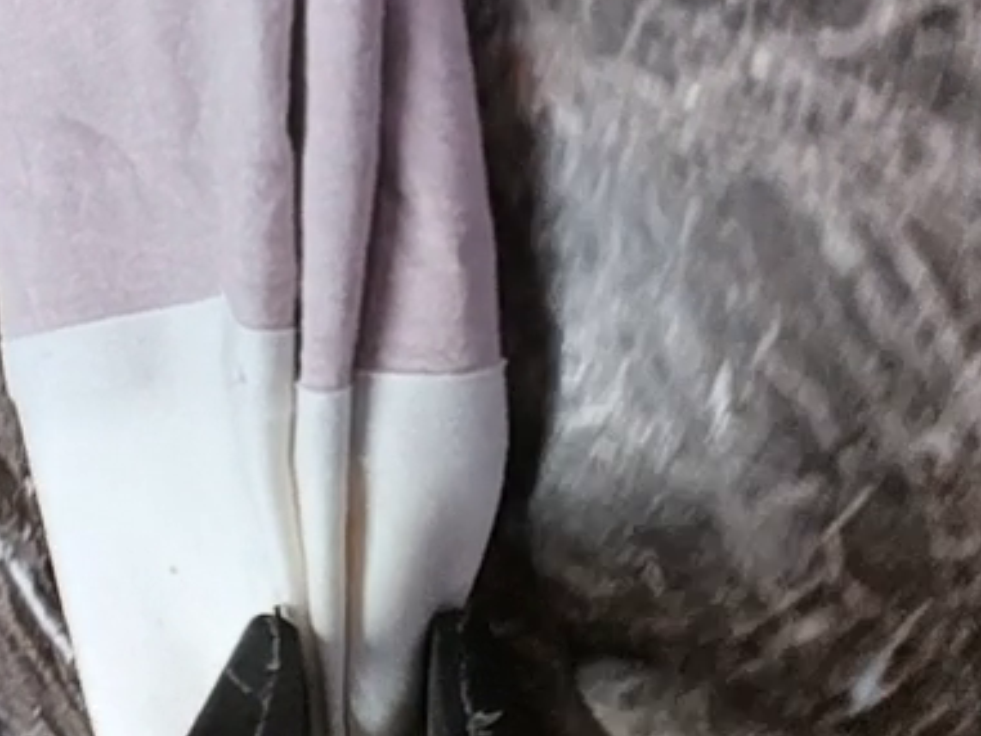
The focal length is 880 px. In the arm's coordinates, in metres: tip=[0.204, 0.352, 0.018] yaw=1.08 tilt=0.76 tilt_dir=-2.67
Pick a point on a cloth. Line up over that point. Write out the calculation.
Cloth: at (227, 104)
Going straight down, the gripper lands at: (402, 669)
Error right in the image ≈ -0.016 m
Error up in the image ≈ 0.068 m
Image right, in the arm's axes = (cos(yaw), sin(yaw)) = (cos(1.08), sin(1.08)) = (0.471, 0.882)
Image up, in the arm's axes = (-sin(yaw), cos(yaw)) = (-0.882, 0.471)
Move = error right × image right + error up × image up = -0.016 × (0.471, 0.882) + 0.068 × (-0.882, 0.471) = (-0.068, 0.018) m
Goal = tip + move = (0.204, 0.352) + (-0.068, 0.018) = (0.136, 0.370) m
Length of the move = √((-0.068)² + 0.018²) = 0.070 m
Already lined up (within 0.02 m)? 0.070 ≥ 0.02, so no
